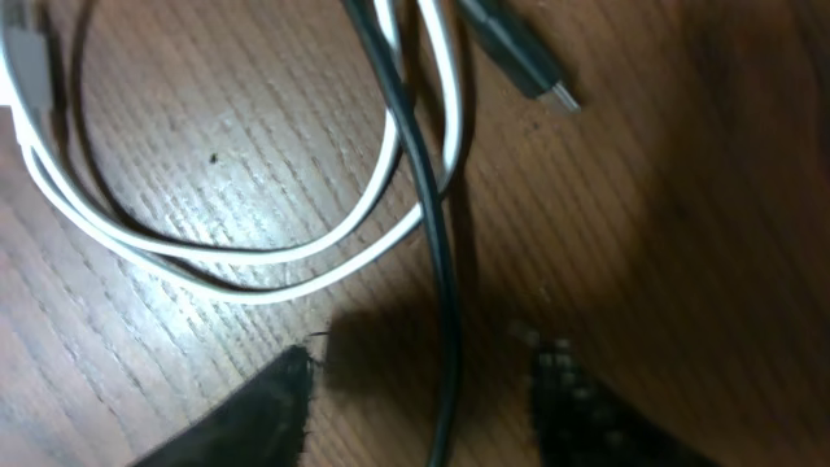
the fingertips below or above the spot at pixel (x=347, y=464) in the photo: above
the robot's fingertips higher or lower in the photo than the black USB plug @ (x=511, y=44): lower
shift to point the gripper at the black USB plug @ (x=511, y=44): 0.020 m right, 0.070 m up
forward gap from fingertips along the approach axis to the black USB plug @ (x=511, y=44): 0.020 m
